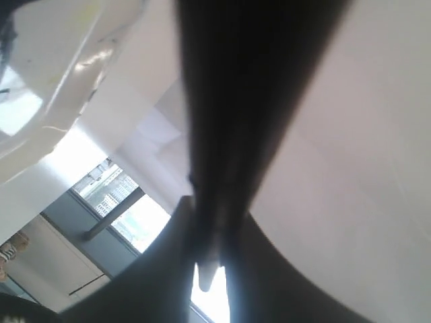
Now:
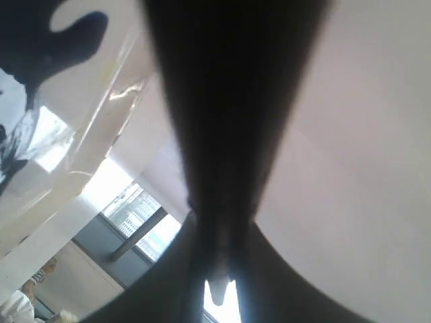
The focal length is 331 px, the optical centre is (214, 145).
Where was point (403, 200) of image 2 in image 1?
[388, 191]
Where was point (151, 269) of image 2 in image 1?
on the gripper
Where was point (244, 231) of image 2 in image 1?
on the gripper
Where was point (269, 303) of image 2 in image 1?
on the gripper
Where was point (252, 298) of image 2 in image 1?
on the gripper
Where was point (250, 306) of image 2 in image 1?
on the gripper
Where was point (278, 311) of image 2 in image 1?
on the gripper
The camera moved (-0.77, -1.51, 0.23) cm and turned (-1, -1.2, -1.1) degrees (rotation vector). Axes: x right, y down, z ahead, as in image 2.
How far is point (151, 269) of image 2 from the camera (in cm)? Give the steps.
Match in image 1: it moves with the camera, so can't triangulate
Depth by eye ≈ 7.3 cm
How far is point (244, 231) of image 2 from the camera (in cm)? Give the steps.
Match in image 1: it moves with the camera, so can't triangulate
Depth by eye ≈ 9.2 cm
